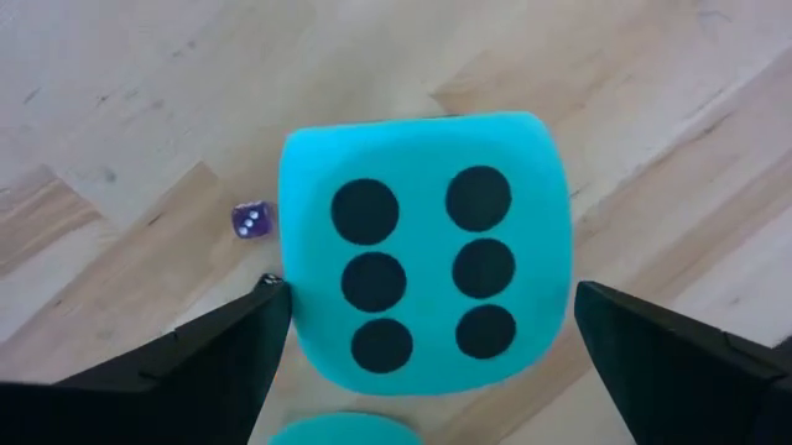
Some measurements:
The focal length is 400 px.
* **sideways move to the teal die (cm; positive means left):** 0.4
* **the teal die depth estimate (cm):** 10.7
